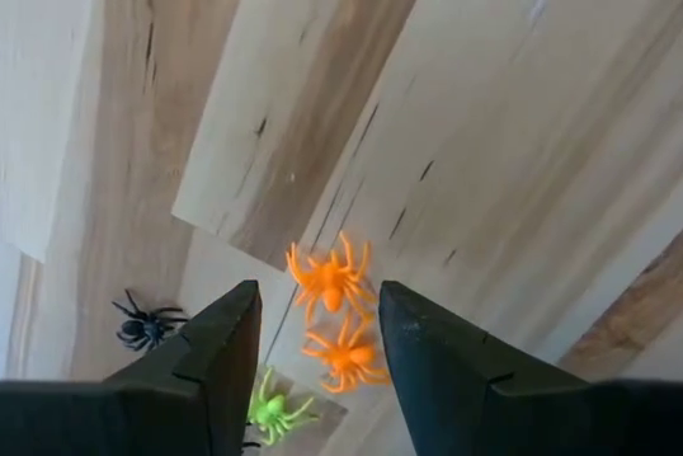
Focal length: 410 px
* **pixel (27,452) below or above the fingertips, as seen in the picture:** below
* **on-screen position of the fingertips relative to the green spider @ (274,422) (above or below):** above
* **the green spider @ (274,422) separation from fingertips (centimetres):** 7.7
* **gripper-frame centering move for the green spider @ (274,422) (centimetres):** left: 1.5 and down: 7.0
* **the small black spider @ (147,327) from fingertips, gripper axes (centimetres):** left: 6.4, down: 3.4 and forward: 4.0
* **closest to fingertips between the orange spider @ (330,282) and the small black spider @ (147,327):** orange spider
